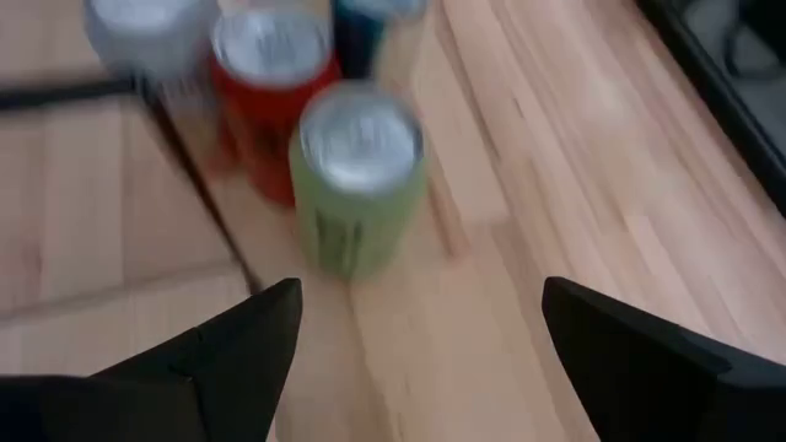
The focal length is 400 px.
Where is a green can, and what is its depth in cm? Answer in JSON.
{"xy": [356, 152], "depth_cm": 16.8}
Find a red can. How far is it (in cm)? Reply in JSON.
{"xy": [274, 65], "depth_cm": 18.3}
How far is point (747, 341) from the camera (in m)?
0.30
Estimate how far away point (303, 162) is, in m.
0.17
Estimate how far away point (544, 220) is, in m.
0.31
